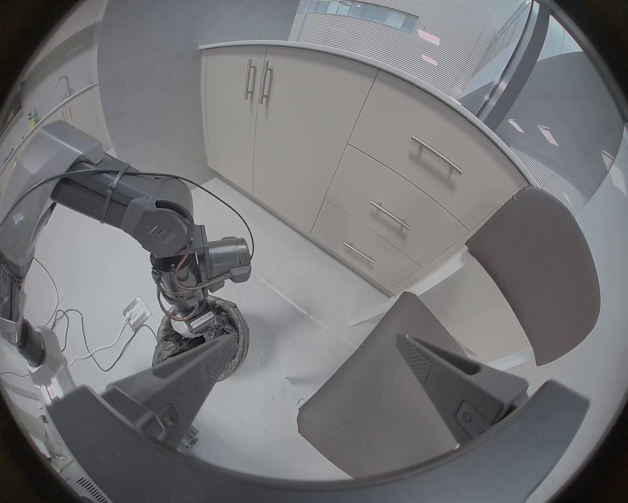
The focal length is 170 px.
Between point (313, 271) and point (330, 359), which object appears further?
point (313, 271)

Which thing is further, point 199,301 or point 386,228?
point 386,228

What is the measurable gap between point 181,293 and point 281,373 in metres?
0.550

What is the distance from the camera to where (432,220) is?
44.7 centimetres

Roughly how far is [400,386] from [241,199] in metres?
1.090

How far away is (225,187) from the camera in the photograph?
3.200 feet

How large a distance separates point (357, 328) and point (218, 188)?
1.129 meters

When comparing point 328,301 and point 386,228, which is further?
point 328,301

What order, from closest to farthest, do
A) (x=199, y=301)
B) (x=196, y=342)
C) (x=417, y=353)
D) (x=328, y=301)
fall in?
(x=417, y=353) < (x=199, y=301) < (x=196, y=342) < (x=328, y=301)

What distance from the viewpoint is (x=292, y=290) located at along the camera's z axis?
0.750 m

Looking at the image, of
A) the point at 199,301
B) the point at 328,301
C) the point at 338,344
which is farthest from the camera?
the point at 328,301

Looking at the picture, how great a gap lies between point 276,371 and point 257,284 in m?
0.365

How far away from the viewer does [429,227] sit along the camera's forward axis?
0.462 metres

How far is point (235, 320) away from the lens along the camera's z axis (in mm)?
399

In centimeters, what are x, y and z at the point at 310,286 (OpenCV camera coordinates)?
(-1.9, 16.3, 78.6)

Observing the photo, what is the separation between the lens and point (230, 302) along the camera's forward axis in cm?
44.0

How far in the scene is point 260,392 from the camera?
490mm

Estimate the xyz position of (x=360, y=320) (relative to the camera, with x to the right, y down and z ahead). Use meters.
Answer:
(0.181, 0.269, 0.622)

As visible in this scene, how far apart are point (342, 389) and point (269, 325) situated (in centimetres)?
48.7

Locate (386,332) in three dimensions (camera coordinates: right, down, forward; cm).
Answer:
(14.0, 15.9, 29.5)

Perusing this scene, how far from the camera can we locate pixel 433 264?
535mm

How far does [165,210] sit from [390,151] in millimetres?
494

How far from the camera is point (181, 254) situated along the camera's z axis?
15.5 centimetres
